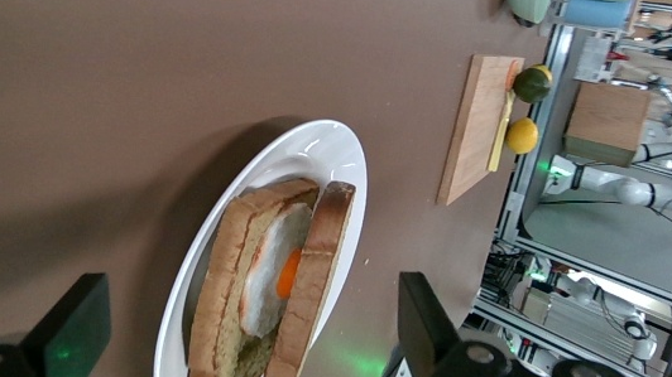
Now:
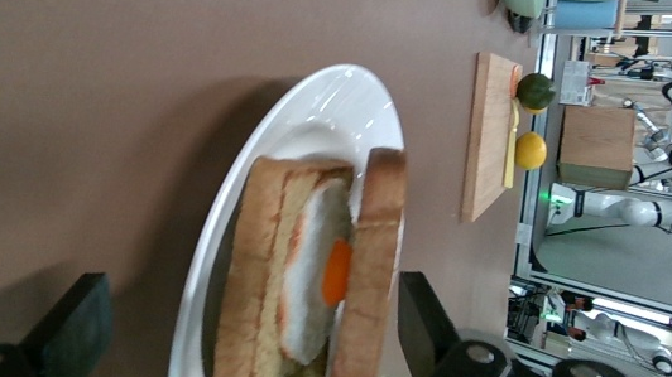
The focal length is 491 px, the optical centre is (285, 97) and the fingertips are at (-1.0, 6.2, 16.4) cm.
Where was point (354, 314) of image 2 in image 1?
[292, 315]
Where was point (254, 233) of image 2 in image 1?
[225, 254]
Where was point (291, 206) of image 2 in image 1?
[255, 233]
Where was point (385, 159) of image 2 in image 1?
[332, 202]
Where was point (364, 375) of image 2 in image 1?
[294, 356]
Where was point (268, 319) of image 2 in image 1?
[231, 310]
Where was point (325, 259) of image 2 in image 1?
[280, 266]
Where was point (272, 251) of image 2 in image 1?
[236, 267]
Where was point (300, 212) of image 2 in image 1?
[262, 235]
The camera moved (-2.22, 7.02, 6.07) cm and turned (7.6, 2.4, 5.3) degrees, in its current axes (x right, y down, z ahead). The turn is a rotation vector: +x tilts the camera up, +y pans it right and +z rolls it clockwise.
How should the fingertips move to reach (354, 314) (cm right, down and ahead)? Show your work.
In image 1: (292, 315)
Lens distortion: small
Without the rotation = (292, 315) rotated by (-7.6, -2.4, -5.3) degrees = (296, 397)
Shift in y = 397 - 314 = 83 px
Pixels from centre = 397 - 97 = 300 px
Depth = (focal length × move down - pixels from centre × move ahead) / shift = (491 × 7.02 - 300 × 6.07) / 83 = (3446.82 - 1821) / 83 = 1625.82 / 83 = 19.6 cm
Right of the camera = (x - centre x) × depth / focal length = (354 - 285) × 19.6 / 491 = 2.8 cm
Down from the camera = (y - centre y) × depth / focal length = (314 - 97) × 19.6 / 491 = 8.7 cm
From the fingertips = (right, down, depth) - fingertips = (2.8, 8.7, 19.6) - (-1.0, 6.2, 16.4) = (3.8, 2.5, 3.2) cm
Is that point where the fingertips would close? no
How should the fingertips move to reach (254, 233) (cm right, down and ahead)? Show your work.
In image 1: (225, 254)
Lens distortion: small
Without the rotation = (225, 254) rotated by (-7.6, -2.4, -5.3) degrees = (219, 337)
Shift in y = 337 - 233 = 104 px
Pixels from centre = 337 - 97 = 240 px
Depth = (focal length × move down - pixels from centre × move ahead) / shift = (491 × 7.02 - 240 × 6.07) / 104 = (3446.82 - 1456.8) / 104 = 1990.02 / 104 = 19.1 cm
Right of the camera = (x - centre x) × depth / focal length = (254 - 285) × 19.1 / 491 = -1.2 cm
Down from the camera = (y - centre y) × depth / focal length = (233 - 97) × 19.1 / 491 = 5.3 cm
From the fingertips = (right, down, depth) - fingertips = (-1.2, 5.3, 19.1) - (-1.0, 6.2, 16.4) = (-0.2, -0.9, 2.7) cm
Is that point where the fingertips would close? no
